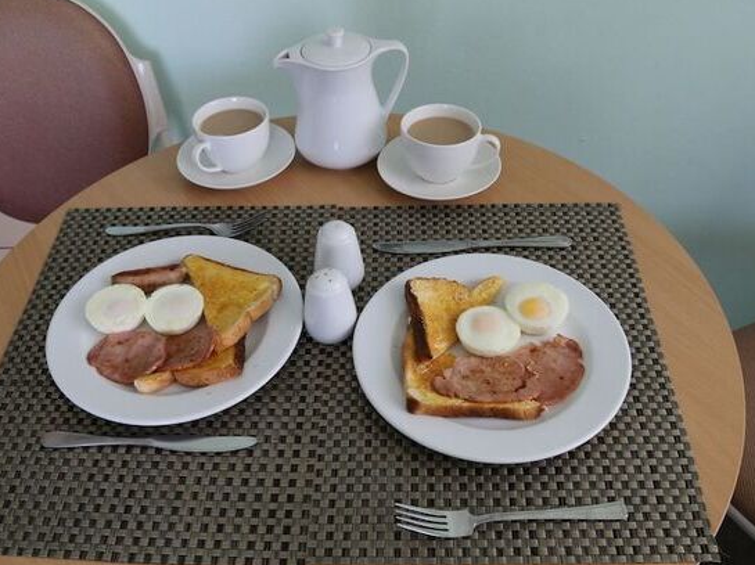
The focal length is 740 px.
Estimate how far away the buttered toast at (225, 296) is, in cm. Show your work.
Opposite edges: (190, 282), (281, 282)
Physical size across the view ≈ 10.9 cm
Apparent size = 281 − 190 = 91 px
Distance = focal length × physical size / apparent size = 740 × 10.9 / 91 = 88.6 cm
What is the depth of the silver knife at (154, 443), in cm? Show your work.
Opposite edges: (39, 440), (254, 446)
Physical size across the view ≈ 22.6 cm
Apparent size = √((254 − 39)² + (446 − 440)²) = 215 px
Distance = focal length × physical size / apparent size = 740 × 22.6 / 215 = 77.8 cm
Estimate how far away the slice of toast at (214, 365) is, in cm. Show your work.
Opposite edges: (174, 382), (245, 351)
Physical size across the view ≈ 8.6 cm
Apparent size = √((245 − 174)² + (382 − 351)²) = 77 px
Distance = focal length × physical size / apparent size = 740 × 8.6 / 77 = 82.6 cm
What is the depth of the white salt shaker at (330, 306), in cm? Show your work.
Opposite edges: (329, 268), (329, 345)
Physical size across the view ≈ 8.8 cm
Apparent size = 345 − 268 = 77 px
Distance = focal length × physical size / apparent size = 740 × 8.8 / 77 = 84.6 cm
